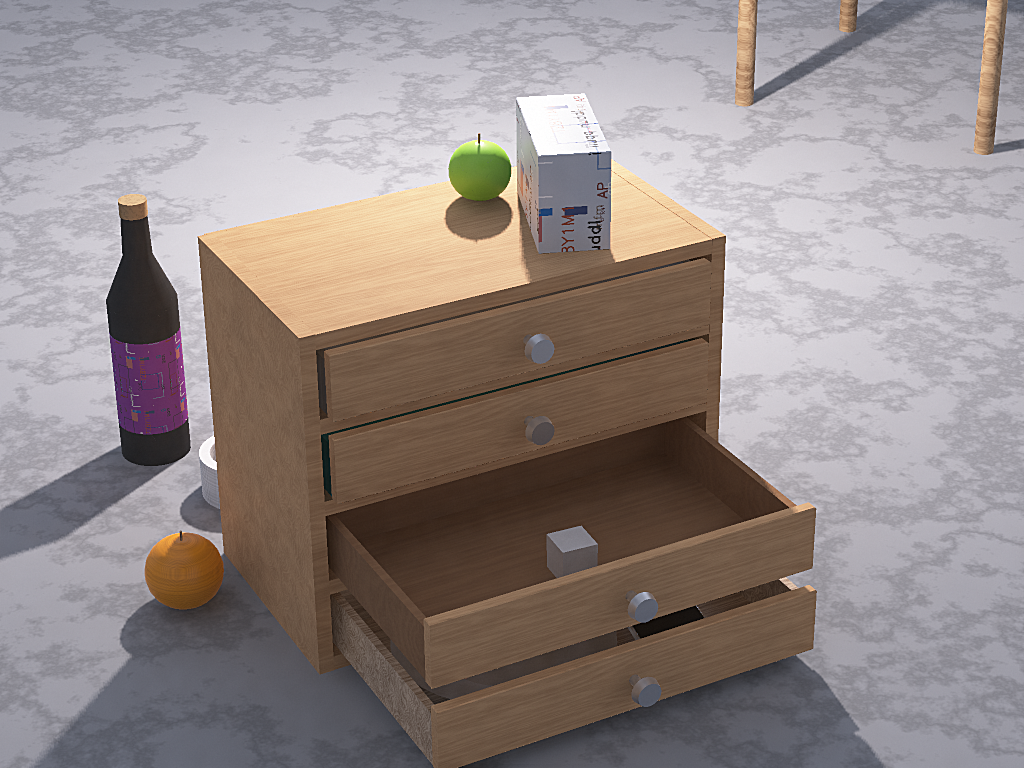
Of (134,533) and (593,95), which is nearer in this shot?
(134,533)

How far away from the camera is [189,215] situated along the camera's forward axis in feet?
10.128

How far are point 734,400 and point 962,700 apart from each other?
23.69 inches

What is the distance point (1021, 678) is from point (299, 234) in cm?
79.8

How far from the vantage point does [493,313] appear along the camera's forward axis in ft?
6.745

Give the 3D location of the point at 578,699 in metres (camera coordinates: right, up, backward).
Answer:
(0.059, -0.281, -2.027)

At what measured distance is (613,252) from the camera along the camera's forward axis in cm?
212.7

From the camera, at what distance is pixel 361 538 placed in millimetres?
2162

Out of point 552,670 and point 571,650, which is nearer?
point 552,670

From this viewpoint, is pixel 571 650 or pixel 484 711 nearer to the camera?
pixel 484 711

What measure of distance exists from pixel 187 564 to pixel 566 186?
0.521 metres

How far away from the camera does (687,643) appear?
206.3cm

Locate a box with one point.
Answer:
(563, 173)

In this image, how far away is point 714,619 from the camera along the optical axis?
81.64 inches

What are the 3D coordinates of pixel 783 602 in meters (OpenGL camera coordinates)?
(0.250, -0.202, -2.100)

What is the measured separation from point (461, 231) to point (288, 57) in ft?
5.035

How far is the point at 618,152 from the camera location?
3.268m

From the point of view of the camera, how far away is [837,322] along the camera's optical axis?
9.133 feet
